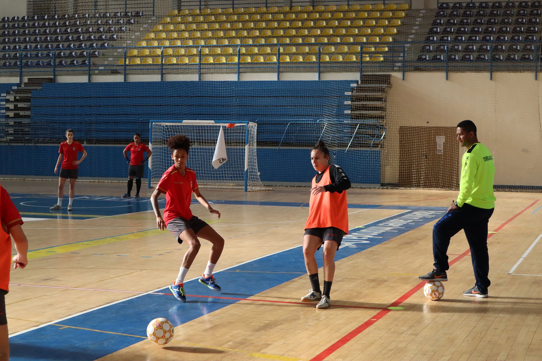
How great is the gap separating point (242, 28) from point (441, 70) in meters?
9.75

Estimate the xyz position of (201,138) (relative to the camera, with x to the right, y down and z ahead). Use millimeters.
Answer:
(-2899, -1767, 23672)

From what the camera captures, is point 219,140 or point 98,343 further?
point 219,140

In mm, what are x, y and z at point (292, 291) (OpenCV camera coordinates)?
(235, 1221, 6262)

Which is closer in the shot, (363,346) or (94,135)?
(363,346)

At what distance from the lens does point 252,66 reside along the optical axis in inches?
979

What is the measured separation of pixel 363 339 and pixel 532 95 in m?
20.1

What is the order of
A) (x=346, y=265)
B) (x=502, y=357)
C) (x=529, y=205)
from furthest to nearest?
(x=529, y=205) > (x=346, y=265) > (x=502, y=357)

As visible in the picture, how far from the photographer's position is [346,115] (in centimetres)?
2289

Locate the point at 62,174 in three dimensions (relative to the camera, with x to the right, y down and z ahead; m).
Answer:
(-5.04, -0.13, 13.72)

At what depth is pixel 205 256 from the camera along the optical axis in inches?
323

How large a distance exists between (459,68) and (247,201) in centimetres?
1139

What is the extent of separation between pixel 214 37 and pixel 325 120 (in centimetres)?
789

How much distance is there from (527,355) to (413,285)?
7.80 feet

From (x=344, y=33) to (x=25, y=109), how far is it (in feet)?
49.8

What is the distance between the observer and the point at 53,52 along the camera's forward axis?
2811cm

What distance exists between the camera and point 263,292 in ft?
20.3

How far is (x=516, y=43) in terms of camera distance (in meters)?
22.8

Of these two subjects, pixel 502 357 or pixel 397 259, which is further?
pixel 397 259

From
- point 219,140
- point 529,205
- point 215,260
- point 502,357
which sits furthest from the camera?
point 219,140

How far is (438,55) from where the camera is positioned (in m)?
23.2

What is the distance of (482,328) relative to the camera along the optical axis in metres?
4.85

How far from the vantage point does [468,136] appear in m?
5.82
